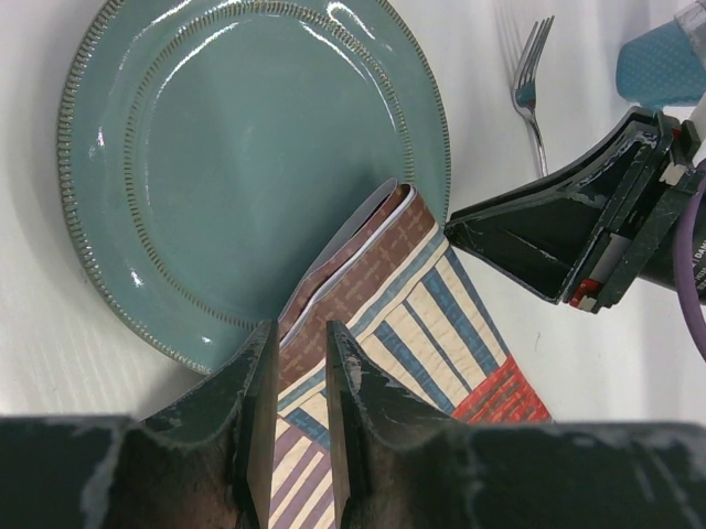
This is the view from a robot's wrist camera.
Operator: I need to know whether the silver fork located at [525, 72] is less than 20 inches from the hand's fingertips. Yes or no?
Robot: Yes
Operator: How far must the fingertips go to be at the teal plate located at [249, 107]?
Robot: About 139 millimeters
